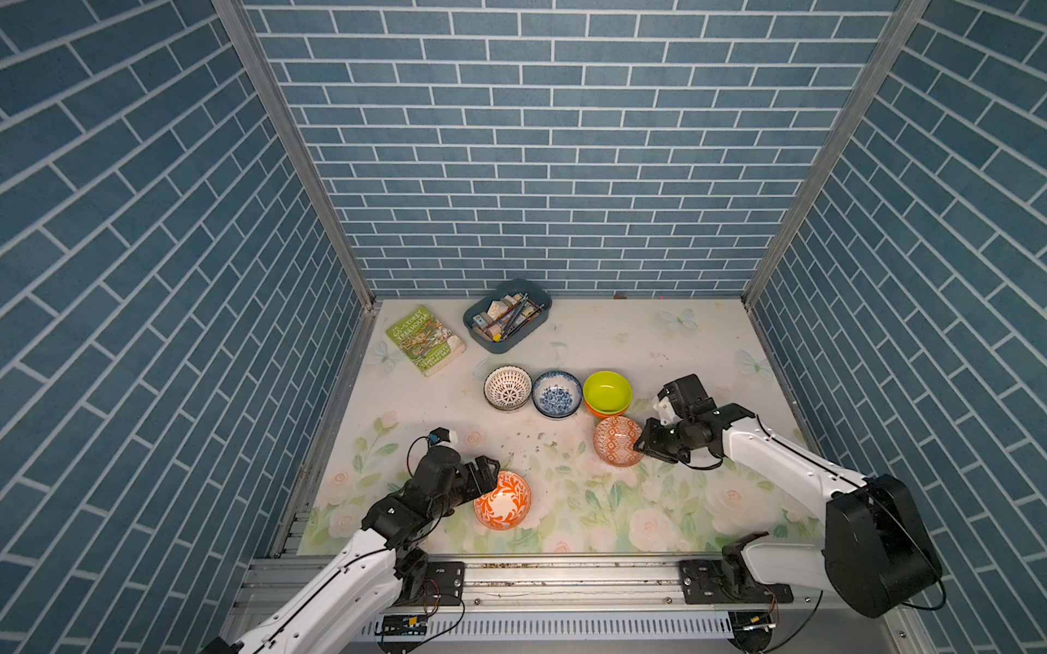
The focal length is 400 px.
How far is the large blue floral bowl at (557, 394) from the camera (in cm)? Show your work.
Edges: (531, 394), (583, 394)
Actual size: about 12.4 cm
Size in the image = 583 - 531 = 52 px
Depth = focal length * actual size / size in the image = 400 * 12.4 / 52 = 95.4 cm
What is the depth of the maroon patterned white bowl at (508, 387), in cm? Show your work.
Edges: (483, 387), (532, 387)
Actual size: about 11.9 cm
Size in the image = 532 - 483 = 49 px
Depth = focal length * actual size / size in the image = 400 * 11.9 / 49 = 97.1 cm
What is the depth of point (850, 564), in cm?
42.8
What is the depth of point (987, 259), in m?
0.603
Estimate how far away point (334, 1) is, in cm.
71.6
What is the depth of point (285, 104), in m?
0.832
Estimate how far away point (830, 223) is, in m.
0.938
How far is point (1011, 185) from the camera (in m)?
0.574
